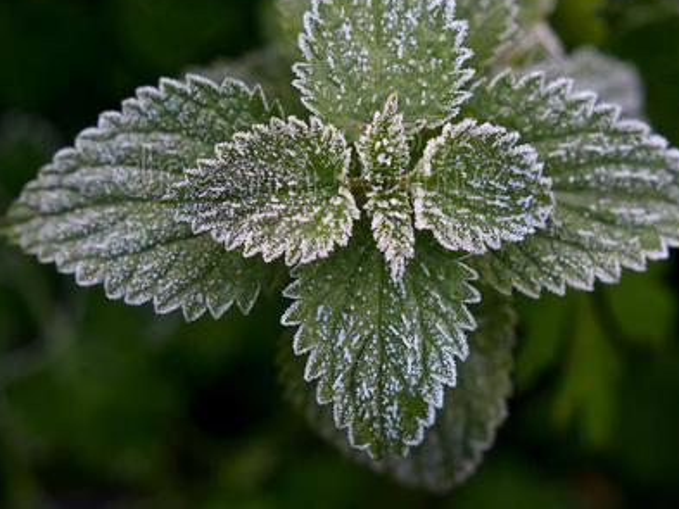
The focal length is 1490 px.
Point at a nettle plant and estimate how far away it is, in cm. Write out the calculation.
Pixel: (380, 166)
Edges: (189, 316), (541, 0)
Apparent size = sqrt((541 - 189)**2 + (316 - 0)**2) = 473 px
True size ~ 5.9 cm
Depth = focal length * true size / apparent size = 1490 * 5.9 / 473 = 18.6 cm
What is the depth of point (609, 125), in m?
0.187
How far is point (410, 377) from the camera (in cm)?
17.7
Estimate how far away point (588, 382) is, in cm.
23.9
